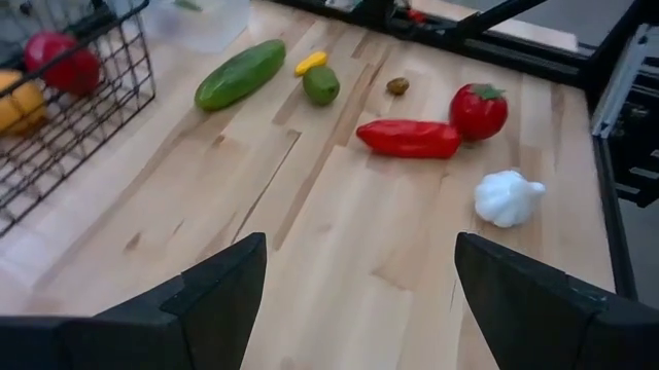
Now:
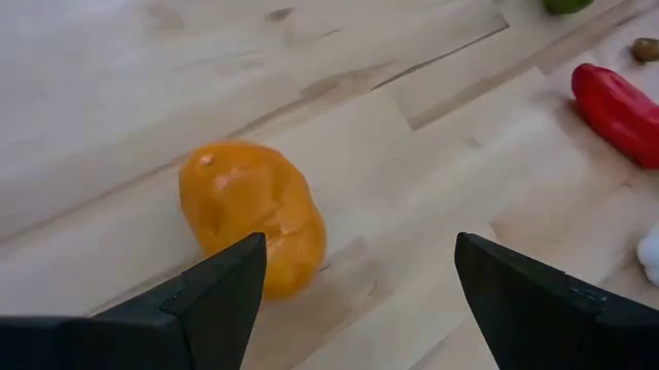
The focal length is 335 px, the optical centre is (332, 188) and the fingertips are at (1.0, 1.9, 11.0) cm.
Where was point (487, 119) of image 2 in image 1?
[325, 203]
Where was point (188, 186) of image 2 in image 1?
out of view
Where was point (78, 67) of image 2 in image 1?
out of view
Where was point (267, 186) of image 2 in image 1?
out of view
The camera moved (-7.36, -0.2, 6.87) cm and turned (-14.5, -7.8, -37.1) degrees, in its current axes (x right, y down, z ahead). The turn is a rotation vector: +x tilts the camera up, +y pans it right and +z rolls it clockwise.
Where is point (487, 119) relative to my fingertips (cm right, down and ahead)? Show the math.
In image 1: (325, 203)
Lens distortion: small
With the camera's turn undone = (325, 203) rotated by (14.5, 7.8, 37.1) degrees = (387, 130)
Disparity in x = 387 − 487 = -100 px
Pixels from centre = 387 − 332 = 55 px
Depth = (focal length × move right − pixels from centre × move ahead) / disparity = (335 × (-7.36) − 55 × 6.87) / (-100) = (-2465.6 − 377.85) / (-100) = -2843.45 / (-100) = 28.4 cm
Right of the camera = (x − centre x) × depth / focal length = (487 − 332) × 28.4 / 335 = 13.1 cm
Down from the camera = (y − centre y) × depth / focal length = (119 − 188) × 28.4 / 335 = -5.8 cm
Offset = (right, down, depth) − fingertips = (13.1, -5.8, 28.4) − (1.0, 1.9, 11.0) = (12.1, -7.7, 17.4) cm
Between the fingers? no
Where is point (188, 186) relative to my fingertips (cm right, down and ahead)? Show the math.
In image 1: out of view, so can't triangulate
Depth by eye ≈ 16.5 cm
Right of the camera = (x − centre x) × depth / focal length = (188 − 332) × 16.5 / 335 = -7.1 cm
Down from the camera = (y − centre y) × depth / focal length = (186 − 188) × 16.5 / 335 = -0.1 cm
Offset = (right, down, depth) − fingertips = (-7.1, -0.1, 16.5) − (1.0, 1.9, 11.0) = (-8.1, -2.0, 5.5) cm
Between the fingers? no
